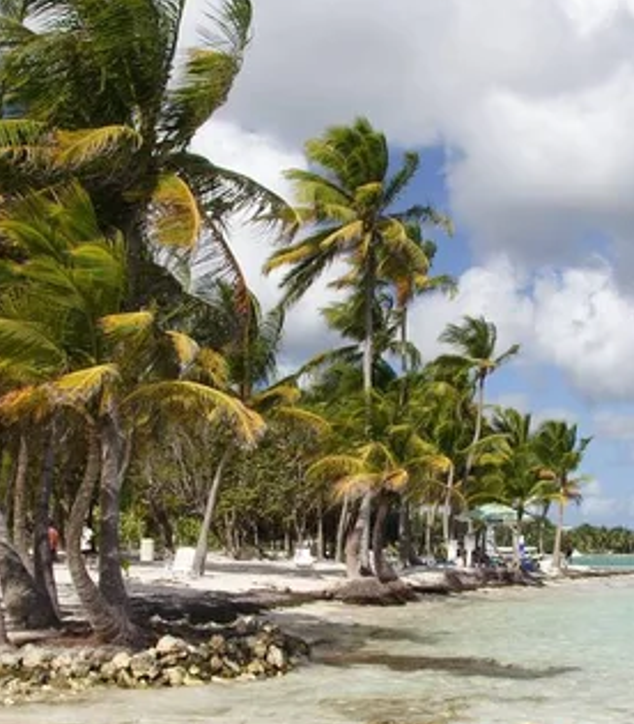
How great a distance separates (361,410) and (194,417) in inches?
664

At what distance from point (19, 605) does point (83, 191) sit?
6.27m

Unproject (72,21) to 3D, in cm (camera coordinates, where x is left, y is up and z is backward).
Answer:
(327, 454, -1536)

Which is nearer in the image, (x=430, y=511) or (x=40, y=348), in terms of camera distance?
(x=40, y=348)

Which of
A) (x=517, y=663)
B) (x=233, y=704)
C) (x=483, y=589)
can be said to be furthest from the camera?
(x=483, y=589)

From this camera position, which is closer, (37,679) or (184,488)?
(37,679)

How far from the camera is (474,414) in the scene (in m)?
50.3

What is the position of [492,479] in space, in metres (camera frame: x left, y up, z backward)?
(-7.47, -4.93, -50.02)

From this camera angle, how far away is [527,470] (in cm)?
5415

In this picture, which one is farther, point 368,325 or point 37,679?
point 368,325

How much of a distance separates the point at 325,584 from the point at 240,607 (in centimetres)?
930

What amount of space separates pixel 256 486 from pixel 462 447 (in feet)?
28.6

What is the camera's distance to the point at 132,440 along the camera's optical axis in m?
17.2

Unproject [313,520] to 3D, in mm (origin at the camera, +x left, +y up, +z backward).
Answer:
(157, -8424, -63792)

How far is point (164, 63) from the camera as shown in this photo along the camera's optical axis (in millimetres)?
15559

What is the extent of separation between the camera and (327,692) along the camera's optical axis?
46.0ft

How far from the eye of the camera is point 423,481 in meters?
36.6

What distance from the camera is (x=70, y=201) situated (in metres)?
14.4

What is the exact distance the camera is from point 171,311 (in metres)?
17.5

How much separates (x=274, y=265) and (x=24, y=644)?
16.9 meters

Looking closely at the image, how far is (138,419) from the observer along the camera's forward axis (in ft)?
51.7

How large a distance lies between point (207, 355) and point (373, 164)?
54.8ft

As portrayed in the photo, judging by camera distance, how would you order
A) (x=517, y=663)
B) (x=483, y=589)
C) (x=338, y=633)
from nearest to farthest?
(x=517, y=663), (x=338, y=633), (x=483, y=589)
